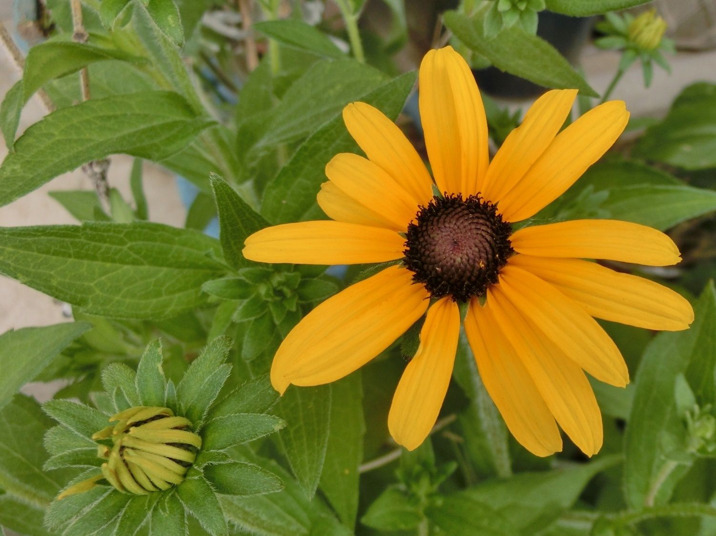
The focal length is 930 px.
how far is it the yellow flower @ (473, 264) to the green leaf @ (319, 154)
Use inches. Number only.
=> 1.4
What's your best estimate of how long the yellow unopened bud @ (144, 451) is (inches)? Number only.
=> 0.9
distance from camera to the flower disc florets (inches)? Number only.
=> 6.3
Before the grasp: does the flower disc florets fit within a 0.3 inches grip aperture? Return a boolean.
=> False
